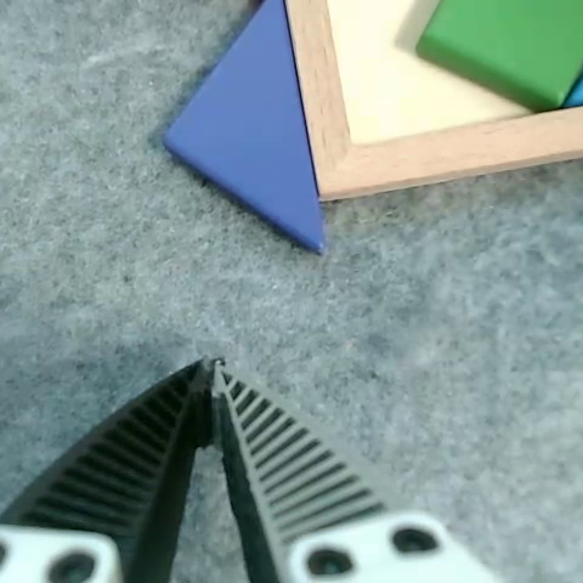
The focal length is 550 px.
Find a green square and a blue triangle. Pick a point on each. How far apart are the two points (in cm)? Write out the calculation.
Green square: at (525, 49), depth ≈ 12.4 cm
Blue triangle: at (241, 134), depth ≈ 12.8 cm
Difference in the image plane ≈ 6.6 cm
Depth difference = 12.8 - 12.4 = 0.4 cm
Distance = sqrt(difference in the image plane^2 + depth difference^2) = sqrt(6.6^2 + 0.4^2) = 6.6 cm
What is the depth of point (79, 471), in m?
0.09
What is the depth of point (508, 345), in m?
0.13
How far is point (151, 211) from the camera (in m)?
0.14
